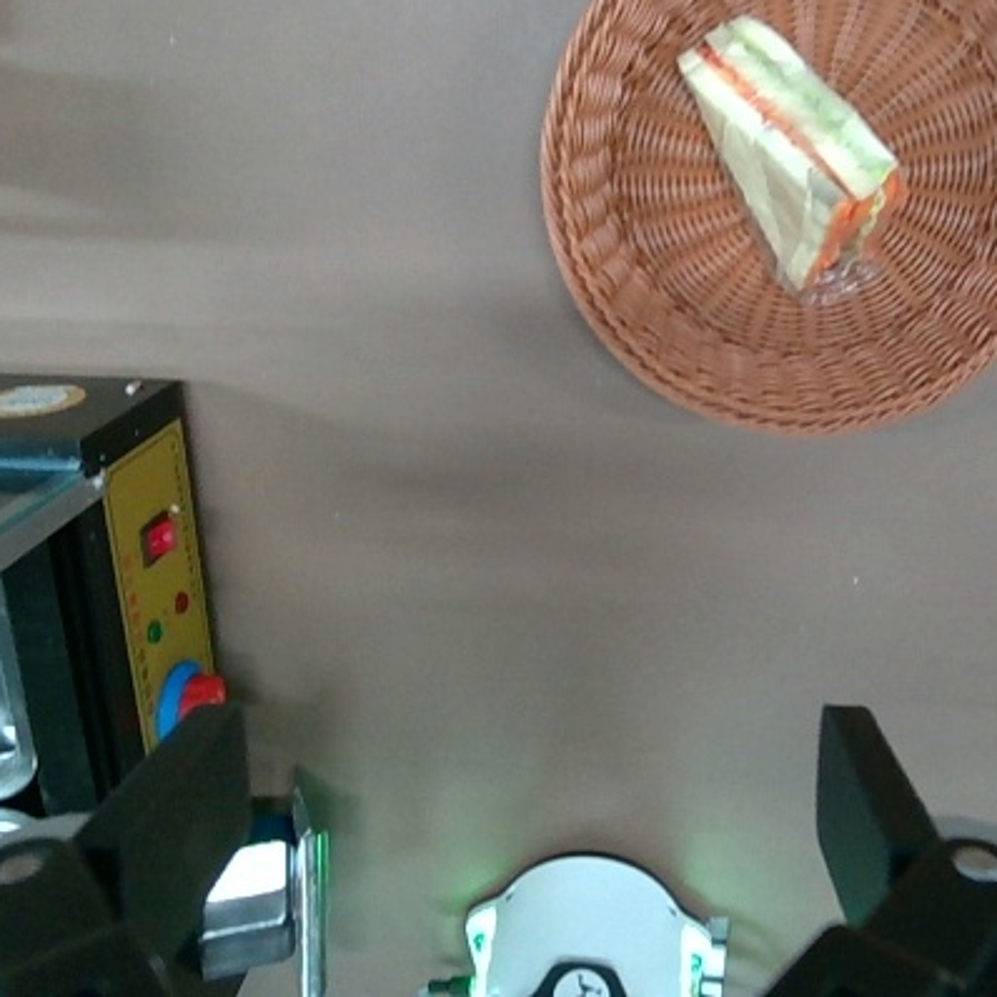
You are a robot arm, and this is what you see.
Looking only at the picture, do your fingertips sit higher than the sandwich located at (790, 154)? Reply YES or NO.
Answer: NO
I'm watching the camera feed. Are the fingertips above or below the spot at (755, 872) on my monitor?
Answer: above
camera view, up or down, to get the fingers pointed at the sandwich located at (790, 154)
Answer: up
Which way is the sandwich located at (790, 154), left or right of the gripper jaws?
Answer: right
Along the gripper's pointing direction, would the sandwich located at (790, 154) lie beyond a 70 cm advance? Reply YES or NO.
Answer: NO
